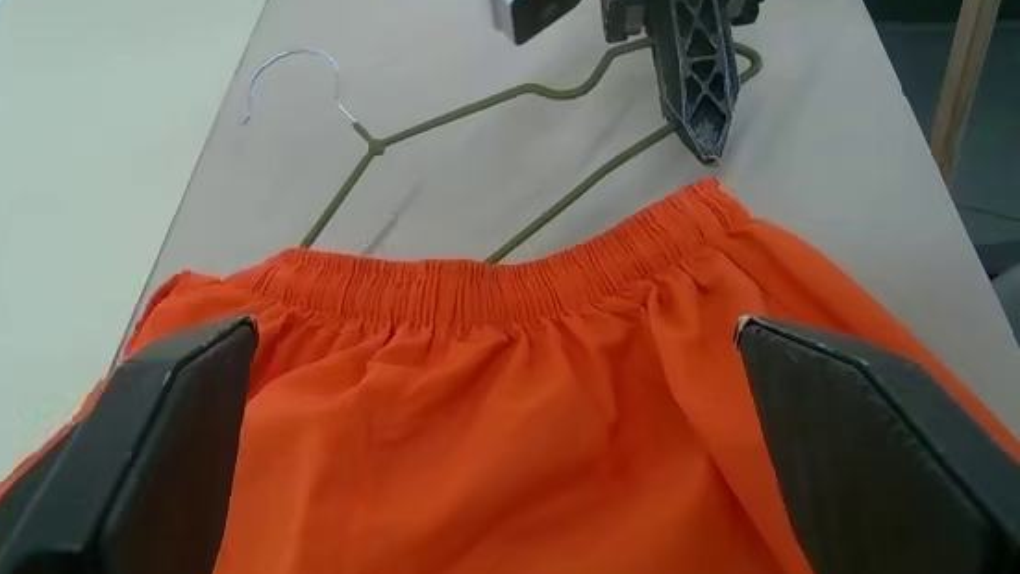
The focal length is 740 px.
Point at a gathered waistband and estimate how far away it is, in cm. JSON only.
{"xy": [434, 293], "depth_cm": 29.6}
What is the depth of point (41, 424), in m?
0.37
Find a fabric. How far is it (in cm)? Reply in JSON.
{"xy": [508, 499], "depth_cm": 24.0}
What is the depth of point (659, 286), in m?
0.27
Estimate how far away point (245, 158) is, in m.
0.46
